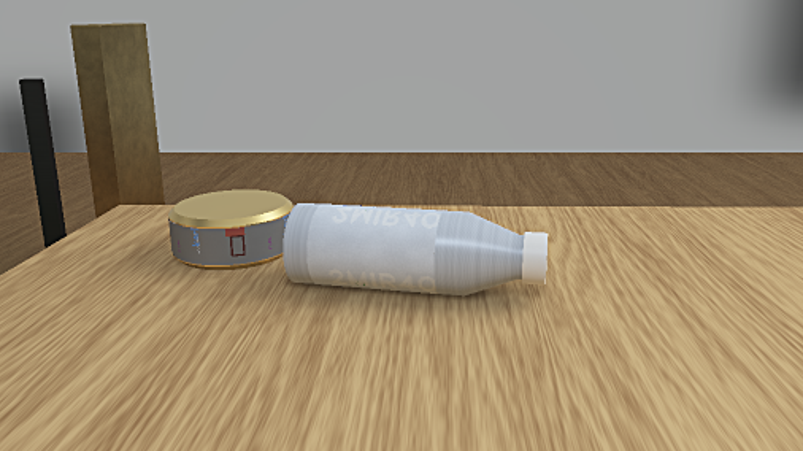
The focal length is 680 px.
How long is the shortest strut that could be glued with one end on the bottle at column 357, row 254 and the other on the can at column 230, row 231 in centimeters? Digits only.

2.6

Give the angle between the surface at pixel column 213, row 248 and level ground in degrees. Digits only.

90

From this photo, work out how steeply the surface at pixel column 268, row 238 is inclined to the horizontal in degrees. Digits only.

90

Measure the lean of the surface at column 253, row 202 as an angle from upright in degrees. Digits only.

90

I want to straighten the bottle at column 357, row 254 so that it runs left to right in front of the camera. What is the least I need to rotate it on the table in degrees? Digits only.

13

